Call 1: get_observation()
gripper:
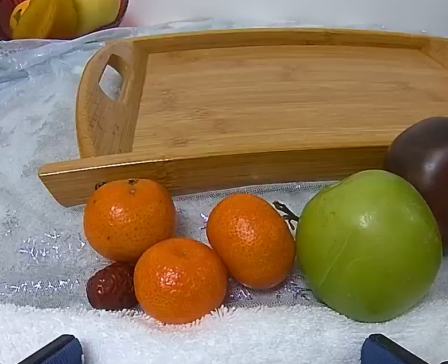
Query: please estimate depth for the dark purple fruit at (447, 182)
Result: Approx. 17.0 centimetres.
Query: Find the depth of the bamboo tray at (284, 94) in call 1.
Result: Approx. 31.6 centimetres.
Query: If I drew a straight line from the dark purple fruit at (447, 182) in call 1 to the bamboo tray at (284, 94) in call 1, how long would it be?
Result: Approx. 16.8 centimetres.
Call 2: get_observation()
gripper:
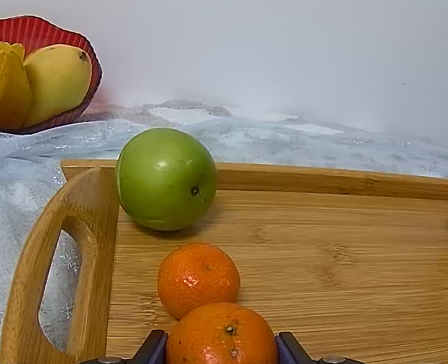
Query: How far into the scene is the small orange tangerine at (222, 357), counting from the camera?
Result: Approx. 12.4 centimetres.
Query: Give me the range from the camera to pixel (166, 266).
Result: Approx. 18.1 centimetres.
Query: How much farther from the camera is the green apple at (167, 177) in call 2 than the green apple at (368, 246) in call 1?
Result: 8.0 centimetres.
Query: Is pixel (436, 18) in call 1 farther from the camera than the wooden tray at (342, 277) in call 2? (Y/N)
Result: Y.
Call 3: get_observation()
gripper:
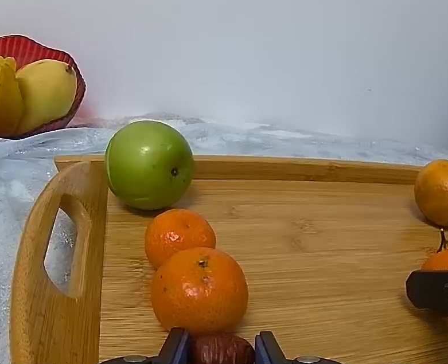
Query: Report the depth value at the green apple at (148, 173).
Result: Approx. 25.7 centimetres.
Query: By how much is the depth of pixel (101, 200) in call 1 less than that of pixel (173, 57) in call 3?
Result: 46.2 centimetres.
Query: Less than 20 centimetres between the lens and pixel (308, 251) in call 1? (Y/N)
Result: Y.
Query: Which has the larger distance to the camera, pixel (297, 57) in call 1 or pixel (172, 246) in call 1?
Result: Pixel (297, 57) in call 1.
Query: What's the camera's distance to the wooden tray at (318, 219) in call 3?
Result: Approx. 29.6 centimetres.
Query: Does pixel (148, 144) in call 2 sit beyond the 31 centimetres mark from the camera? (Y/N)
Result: N.
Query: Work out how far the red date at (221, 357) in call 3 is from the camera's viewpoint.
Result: Approx. 14.6 centimetres.
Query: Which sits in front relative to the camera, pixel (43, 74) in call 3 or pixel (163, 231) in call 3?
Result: Pixel (163, 231) in call 3.
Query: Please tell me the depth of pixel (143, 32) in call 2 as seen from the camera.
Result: Approx. 57.9 centimetres.
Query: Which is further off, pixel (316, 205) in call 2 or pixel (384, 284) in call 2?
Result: Pixel (316, 205) in call 2.
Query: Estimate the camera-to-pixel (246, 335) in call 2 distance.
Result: Approx. 13.1 centimetres.
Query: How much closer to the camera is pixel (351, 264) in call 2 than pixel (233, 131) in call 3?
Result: 31.4 centimetres.
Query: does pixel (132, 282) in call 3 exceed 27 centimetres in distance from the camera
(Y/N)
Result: N.
